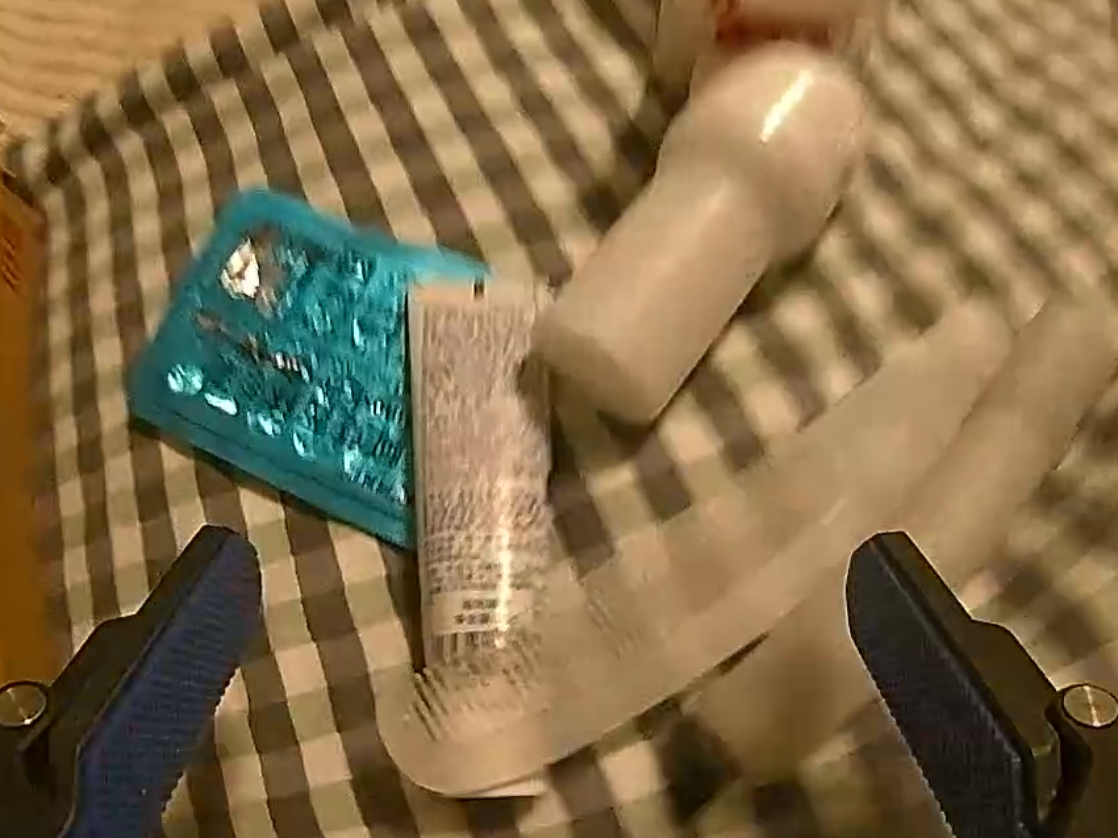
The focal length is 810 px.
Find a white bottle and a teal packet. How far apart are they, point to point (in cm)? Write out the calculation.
White bottle: at (754, 162), depth ≈ 15.1 cm
Teal packet: at (271, 363), depth ≈ 16.1 cm
Offset in the image plane ≈ 10.5 cm
Depth offset = 16.1 − 15.1 = 1.0 cm
Straight-line distance = √(offset in the image plane² + depth offset²) = √(10.5² + 1.0²) = 10.5 cm
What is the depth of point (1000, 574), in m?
0.125
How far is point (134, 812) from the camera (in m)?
0.065
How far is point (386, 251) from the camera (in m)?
0.175
